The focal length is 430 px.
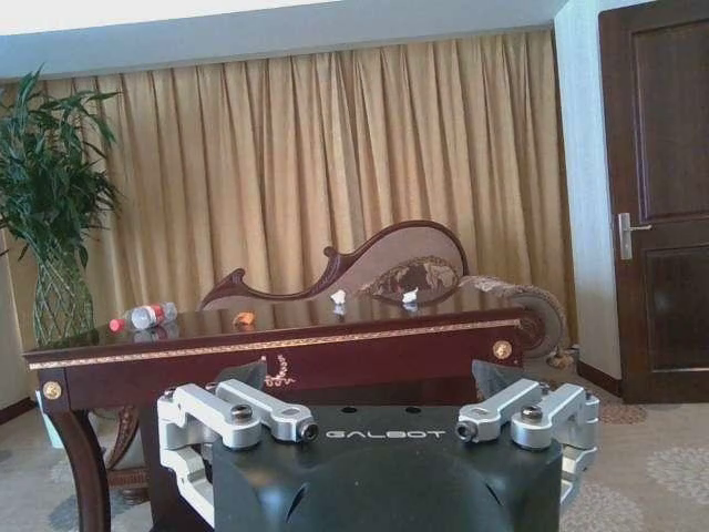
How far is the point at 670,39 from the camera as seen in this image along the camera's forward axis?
2112 millimetres

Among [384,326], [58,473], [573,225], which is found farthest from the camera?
[573,225]

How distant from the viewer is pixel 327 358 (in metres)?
1.023

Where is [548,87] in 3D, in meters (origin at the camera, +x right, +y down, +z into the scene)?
(1.447, -1.325, 3.129)

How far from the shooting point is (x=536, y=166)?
10.432ft

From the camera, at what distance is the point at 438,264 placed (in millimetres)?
2375

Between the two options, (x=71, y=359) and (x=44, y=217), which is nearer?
(x=71, y=359)

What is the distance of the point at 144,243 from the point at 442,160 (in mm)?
2261

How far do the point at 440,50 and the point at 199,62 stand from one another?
1722mm

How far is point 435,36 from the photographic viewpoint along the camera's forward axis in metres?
3.055

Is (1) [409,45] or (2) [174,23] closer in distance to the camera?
(2) [174,23]

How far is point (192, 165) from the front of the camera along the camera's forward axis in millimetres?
3133

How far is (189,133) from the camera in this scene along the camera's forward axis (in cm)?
311.9

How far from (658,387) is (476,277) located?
108.2 cm

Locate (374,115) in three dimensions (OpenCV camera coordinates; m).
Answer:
(0.182, -1.106, 3.121)

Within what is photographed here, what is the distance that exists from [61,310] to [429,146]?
8.537ft

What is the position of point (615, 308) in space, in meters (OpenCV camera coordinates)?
(1.431, 0.213, 2.321)

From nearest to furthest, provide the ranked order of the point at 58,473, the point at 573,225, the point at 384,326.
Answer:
the point at 384,326, the point at 58,473, the point at 573,225

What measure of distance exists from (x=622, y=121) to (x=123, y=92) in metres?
3.191

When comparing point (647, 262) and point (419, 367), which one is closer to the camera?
point (419, 367)

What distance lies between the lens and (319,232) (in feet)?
10.346

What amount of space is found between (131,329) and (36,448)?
1992mm

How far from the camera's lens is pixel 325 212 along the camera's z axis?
313.2 centimetres
